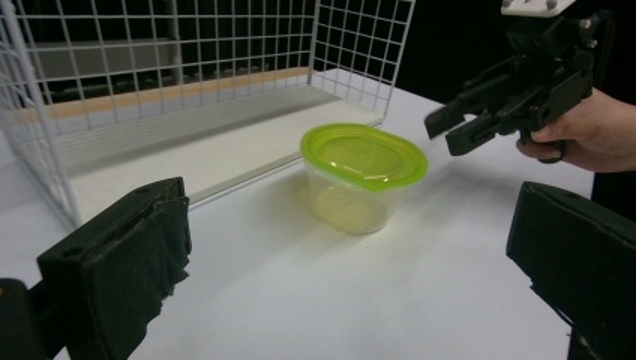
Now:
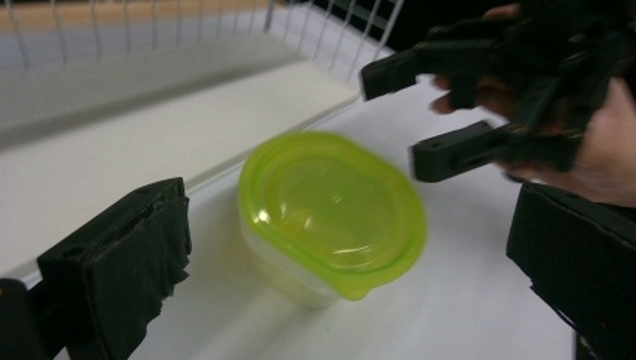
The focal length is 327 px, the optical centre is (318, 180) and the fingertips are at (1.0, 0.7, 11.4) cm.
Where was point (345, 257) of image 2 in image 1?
[373, 180]
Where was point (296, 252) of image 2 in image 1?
[341, 174]
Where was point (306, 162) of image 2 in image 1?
[342, 139]
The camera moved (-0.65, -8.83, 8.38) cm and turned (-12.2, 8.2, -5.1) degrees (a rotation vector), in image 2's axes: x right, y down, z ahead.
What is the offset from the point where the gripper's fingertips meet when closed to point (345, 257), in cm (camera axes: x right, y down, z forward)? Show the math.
In image 1: (373, 180)
Lens distortion: small
With the camera's turn undone = (373, 180) rotated by (12.2, -8.2, 5.1) degrees = (329, 113)
Parallax in y = 113 − 257 = -144 px
Pixels from centre = 113 − 180 = -67 px
Depth = (focal length × move down − pixels from centre × move ahead) ÷ parallax = (327 × (-8.83) − (-67) × 8.38) ÷ (-144) = (-2887.41 − (-561.46)) ÷ (-144) = -2325.95 ÷ (-144) = 16.2 cm
Right of the camera = (x − centre x) × depth ÷ focal length = (345 − 318) × 16.2 ÷ 327 = 1.3 cm
Down from the camera = (y − centre y) × depth ÷ focal length = (257 − 180) × 16.2 ÷ 327 = 3.8 cm
Offset = (right, down, depth) − fingertips = (1.3, 3.8, 16.2) − (1.0, 0.7, 11.4) = (0.3, 3.1, 4.8) cm
Between the fingers? no
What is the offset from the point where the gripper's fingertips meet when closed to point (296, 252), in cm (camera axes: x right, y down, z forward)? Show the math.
In image 1: (341, 174)
Lens distortion: small
With the camera's turn undone = (341, 174) rotated by (12.2, -8.2, 5.1) degrees = (298, 103)
Parallax in y = 103 − 252 = -149 px
Pixels from centre = 103 − 180 = -77 px
Depth = (focal length × move down − pixels from centre × move ahead) ÷ parallax = (327 × (-8.83) − (-77) × 8.38) ÷ (-149) = (-2887.41 − (-645.26)) ÷ (-149) = -2242.15 ÷ (-149) = 15.0 cm
Right of the camera = (x − centre x) × depth ÷ focal length = (296 − 318) × 15.0 ÷ 327 = -1.0 cm
Down from the camera = (y − centre y) × depth ÷ focal length = (252 − 180) × 15.0 ÷ 327 = 3.3 cm
Offset = (right, down, depth) − fingertips = (-1.0, 3.3, 15.0) − (1.0, 0.7, 11.4) = (-2.0, 2.6, 3.6) cm
Between the fingers? no
